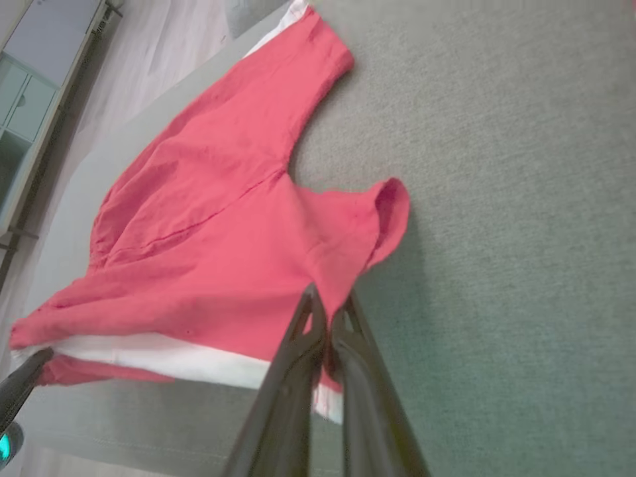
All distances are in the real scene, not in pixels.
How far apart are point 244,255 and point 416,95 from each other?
0.518 ft

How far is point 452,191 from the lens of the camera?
7.42 inches

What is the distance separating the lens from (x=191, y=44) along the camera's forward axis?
1575 mm

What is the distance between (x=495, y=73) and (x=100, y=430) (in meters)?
0.46

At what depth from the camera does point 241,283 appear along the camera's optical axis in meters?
0.21

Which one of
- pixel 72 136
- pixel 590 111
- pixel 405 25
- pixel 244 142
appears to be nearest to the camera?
pixel 590 111

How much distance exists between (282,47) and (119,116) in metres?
1.84

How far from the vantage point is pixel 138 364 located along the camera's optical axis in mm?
214

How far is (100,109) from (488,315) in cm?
247.2

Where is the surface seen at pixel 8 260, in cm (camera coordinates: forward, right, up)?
(188.0, -181.3, -12.4)

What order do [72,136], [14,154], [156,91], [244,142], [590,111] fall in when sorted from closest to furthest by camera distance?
1. [590,111]
2. [244,142]
3. [156,91]
4. [14,154]
5. [72,136]

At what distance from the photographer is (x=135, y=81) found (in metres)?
1.85

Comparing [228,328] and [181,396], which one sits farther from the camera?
[181,396]

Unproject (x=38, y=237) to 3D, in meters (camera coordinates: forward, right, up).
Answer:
(1.772, -1.522, 0.006)

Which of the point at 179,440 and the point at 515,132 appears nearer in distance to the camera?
the point at 515,132

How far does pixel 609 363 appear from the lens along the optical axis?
0.436 ft

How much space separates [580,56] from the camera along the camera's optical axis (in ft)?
0.58

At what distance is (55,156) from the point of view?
2.22 m

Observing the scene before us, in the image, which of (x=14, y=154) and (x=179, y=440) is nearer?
(x=179, y=440)

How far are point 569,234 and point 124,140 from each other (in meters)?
0.56

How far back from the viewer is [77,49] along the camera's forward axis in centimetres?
229.8

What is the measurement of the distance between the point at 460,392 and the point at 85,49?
10.290ft

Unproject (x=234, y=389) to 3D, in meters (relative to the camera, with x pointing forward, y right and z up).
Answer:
(0.237, -0.063, -0.113)
